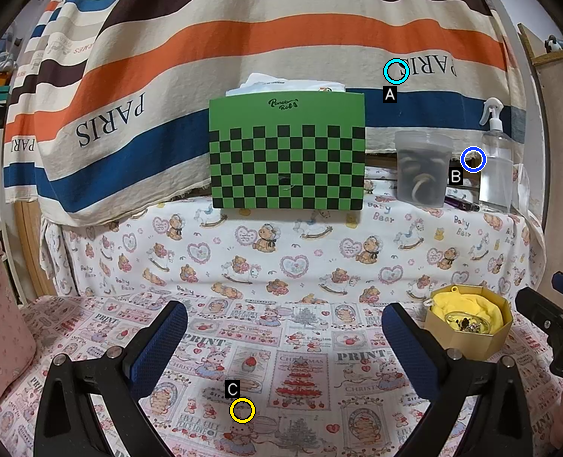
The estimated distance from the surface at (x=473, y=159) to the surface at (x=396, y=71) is 256 mm.
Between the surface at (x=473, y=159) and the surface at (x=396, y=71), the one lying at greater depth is the surface at (x=473, y=159).
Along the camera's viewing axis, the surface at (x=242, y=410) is 146 mm out.
